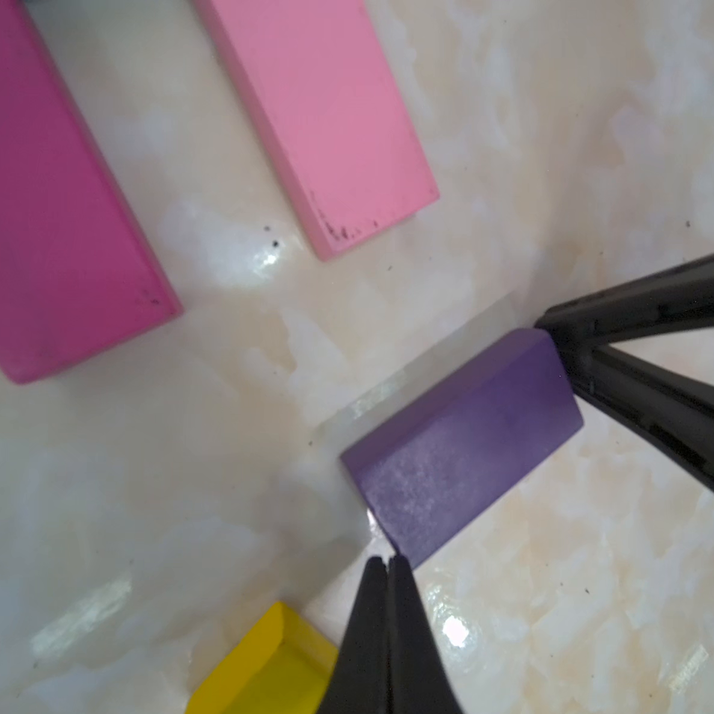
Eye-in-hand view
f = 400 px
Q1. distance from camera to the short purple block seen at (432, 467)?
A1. 9.5 centimeters

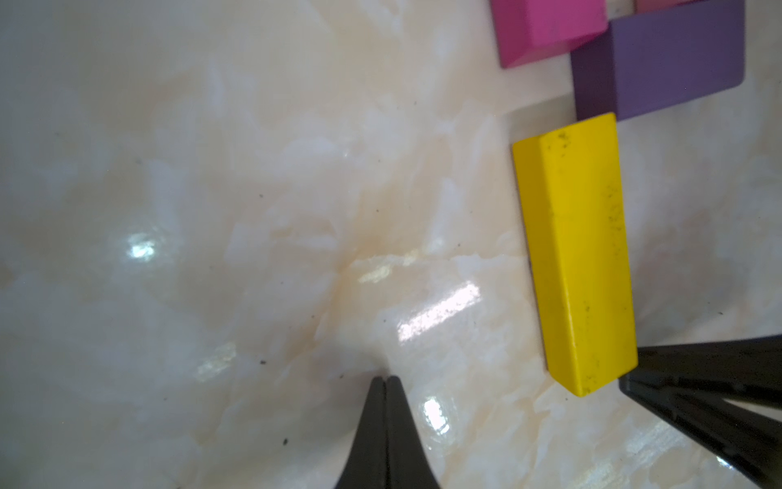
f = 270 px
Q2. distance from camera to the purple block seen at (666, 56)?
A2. 9.0 centimeters

